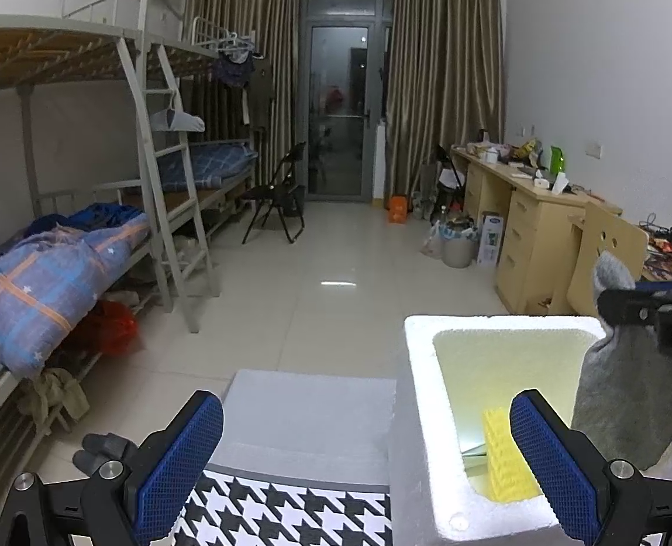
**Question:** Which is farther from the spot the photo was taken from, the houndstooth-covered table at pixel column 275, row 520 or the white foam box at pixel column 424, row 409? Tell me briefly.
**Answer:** The houndstooth-covered table.

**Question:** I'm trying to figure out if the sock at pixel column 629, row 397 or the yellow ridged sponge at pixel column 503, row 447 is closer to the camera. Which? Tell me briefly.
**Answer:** The sock, I think.

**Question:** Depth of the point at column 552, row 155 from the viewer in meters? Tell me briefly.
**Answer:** 2.1 meters, roughly.

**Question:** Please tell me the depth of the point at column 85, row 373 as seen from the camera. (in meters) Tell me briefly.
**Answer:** Estimated at 1.3 meters.

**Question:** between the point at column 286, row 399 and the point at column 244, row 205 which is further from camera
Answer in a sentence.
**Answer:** The more distant is the point at column 244, row 205.

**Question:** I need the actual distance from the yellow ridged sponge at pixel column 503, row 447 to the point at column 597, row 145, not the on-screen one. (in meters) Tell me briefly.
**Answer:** Around 2.2 meters.

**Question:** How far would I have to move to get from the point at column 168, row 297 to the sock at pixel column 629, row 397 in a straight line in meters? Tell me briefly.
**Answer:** Somewhere around 2.0 meters.

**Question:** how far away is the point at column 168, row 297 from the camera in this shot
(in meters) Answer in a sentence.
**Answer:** It's 1.9 meters away.

